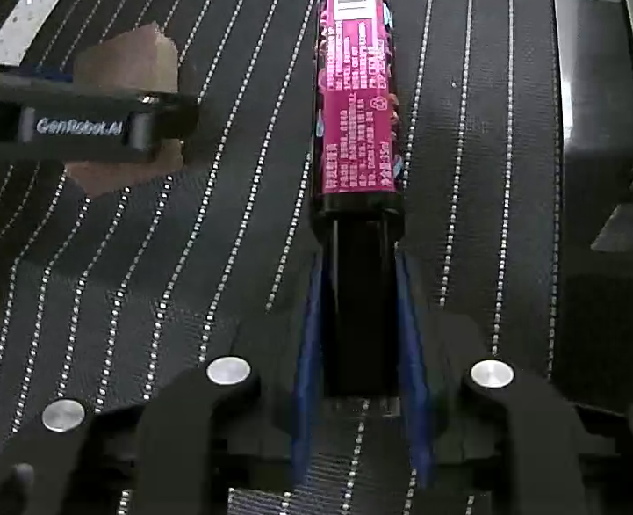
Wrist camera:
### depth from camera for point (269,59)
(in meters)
Roughly 0.244m.

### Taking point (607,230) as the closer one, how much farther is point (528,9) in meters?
Roughly 0.045m.

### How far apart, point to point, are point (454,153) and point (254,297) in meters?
Roughly 0.096m.

